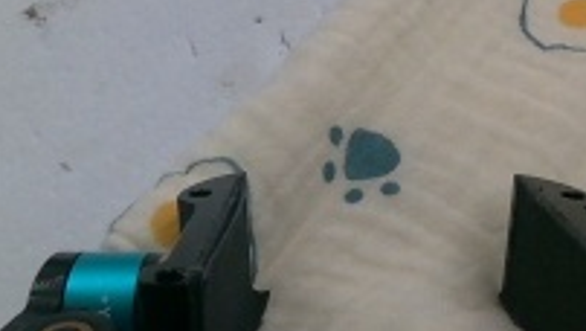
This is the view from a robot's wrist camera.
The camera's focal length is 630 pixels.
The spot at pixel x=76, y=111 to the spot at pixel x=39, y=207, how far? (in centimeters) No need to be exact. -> 2 centimeters
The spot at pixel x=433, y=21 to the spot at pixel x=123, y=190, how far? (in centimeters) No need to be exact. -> 8 centimeters
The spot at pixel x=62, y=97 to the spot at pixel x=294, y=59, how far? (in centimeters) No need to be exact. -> 5 centimeters
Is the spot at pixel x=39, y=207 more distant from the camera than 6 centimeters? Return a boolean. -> true
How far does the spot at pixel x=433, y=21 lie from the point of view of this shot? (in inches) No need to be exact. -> 6 inches
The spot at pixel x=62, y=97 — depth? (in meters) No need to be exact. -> 0.14 meters
